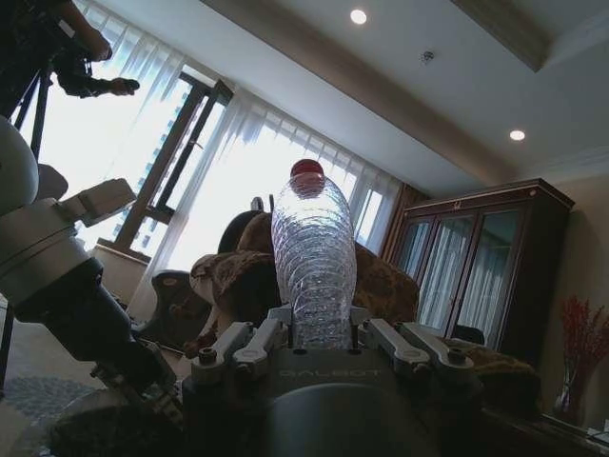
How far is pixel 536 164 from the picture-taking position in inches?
128.78

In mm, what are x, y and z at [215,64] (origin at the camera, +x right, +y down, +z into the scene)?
(-765, -1491, 3316)

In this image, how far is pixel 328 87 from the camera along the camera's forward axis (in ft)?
9.714

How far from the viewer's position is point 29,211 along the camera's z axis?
0.275 m

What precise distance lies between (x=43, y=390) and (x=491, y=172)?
365.5 centimetres

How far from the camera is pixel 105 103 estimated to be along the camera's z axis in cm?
322.5

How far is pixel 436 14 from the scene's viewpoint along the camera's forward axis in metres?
2.251

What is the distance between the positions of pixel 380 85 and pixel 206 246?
80.29 inches

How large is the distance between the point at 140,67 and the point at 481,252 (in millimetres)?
3355

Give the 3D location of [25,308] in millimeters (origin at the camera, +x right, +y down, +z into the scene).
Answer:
(-205, 58, 274)

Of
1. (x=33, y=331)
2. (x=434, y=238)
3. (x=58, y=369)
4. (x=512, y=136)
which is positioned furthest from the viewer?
(x=434, y=238)

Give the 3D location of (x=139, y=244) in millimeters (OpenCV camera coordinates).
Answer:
(-1449, 118, 3331)

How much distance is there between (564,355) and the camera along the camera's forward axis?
2.266 metres

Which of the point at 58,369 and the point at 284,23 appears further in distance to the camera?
the point at 284,23

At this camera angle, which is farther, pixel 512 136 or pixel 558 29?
pixel 512 136

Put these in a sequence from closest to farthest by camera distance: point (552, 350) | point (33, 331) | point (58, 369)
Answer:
1. point (58, 369)
2. point (33, 331)
3. point (552, 350)

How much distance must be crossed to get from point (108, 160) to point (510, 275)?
10.998 ft

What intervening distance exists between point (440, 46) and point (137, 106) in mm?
2574

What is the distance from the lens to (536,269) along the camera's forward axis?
2.624 metres

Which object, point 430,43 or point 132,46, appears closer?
point 430,43

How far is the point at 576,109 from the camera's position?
8.341 ft

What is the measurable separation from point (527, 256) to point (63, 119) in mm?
3822

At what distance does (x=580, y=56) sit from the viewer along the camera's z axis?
7.114 ft
